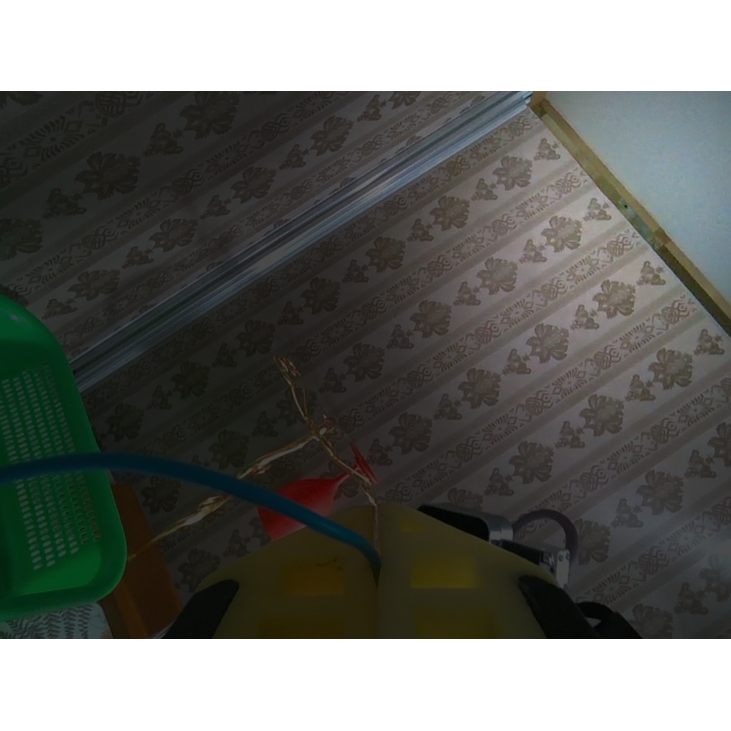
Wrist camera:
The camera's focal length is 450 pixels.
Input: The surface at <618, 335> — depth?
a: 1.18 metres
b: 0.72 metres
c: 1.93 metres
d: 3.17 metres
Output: b
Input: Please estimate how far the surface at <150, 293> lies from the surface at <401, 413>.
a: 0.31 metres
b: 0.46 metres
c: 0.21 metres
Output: b
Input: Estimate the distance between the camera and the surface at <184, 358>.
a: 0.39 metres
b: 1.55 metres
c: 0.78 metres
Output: c
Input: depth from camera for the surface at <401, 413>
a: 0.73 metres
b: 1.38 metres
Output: a
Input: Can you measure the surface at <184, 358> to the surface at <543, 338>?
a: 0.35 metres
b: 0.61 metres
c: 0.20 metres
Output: b
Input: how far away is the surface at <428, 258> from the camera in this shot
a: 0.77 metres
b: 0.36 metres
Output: a
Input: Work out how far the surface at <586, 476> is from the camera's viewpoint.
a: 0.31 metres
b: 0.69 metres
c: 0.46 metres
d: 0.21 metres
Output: b
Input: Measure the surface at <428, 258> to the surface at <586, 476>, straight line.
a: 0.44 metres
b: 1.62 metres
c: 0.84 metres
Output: a
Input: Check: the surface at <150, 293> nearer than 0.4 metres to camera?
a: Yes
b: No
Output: b
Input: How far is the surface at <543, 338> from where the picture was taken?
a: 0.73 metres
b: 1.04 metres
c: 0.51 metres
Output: a
